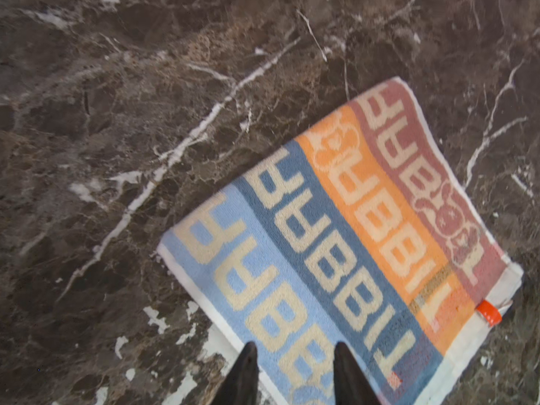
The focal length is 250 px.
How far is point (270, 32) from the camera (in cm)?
23.5
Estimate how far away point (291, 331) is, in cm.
19.5
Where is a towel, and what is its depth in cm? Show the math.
Position in the image: (344, 245)
Edge pixels: (272, 154), (444, 397)
Span in the image = sqrt((444 - 272)^2 + (397 - 154)^2) = 298 px
Real span: about 25.2 cm
Depth = focal length * real span / span in the image = 250 * 25.2 / 298 = 21.1 cm
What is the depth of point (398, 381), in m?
0.211
